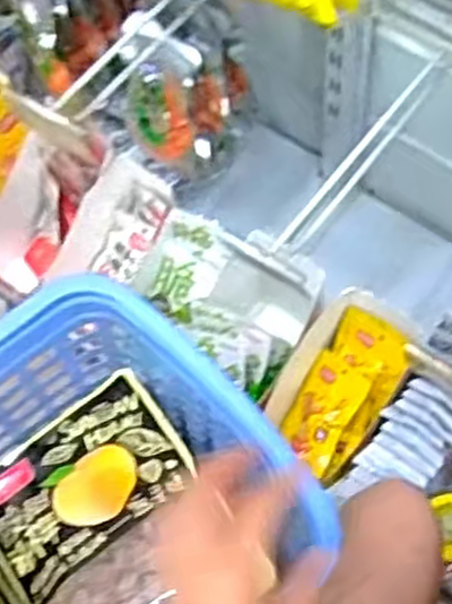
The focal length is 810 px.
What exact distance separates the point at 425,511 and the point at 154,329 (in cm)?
26.4

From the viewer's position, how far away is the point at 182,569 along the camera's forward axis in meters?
0.377

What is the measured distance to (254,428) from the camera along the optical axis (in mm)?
540

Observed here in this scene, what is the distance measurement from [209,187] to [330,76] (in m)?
0.243

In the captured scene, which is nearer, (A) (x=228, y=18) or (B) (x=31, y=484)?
(B) (x=31, y=484)

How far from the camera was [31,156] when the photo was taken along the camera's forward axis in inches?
43.23

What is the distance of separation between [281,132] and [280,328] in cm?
27.9

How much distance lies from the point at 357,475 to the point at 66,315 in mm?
433

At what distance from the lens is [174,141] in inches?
36.23

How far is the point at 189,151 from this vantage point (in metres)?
0.917

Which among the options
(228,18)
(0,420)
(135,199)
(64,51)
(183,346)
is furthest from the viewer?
(135,199)

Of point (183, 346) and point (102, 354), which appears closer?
point (183, 346)

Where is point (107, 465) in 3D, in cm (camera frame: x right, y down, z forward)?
(-9.1, 12.6, 61.8)

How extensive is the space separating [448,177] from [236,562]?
32.63 inches

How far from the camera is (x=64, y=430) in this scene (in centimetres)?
67.6

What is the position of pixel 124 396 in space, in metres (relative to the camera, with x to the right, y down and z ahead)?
(-0.083, 0.079, 0.675)

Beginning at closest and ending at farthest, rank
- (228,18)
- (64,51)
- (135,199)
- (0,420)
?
(0,420)
(228,18)
(64,51)
(135,199)

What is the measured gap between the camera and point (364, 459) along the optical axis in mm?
892

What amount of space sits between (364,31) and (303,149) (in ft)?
0.839

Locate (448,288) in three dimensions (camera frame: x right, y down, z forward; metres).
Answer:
(0.310, -0.018, 1.122)

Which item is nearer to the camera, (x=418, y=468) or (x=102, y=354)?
(x=102, y=354)

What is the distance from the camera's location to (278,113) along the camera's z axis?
47.99 inches

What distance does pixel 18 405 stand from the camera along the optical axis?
645 millimetres
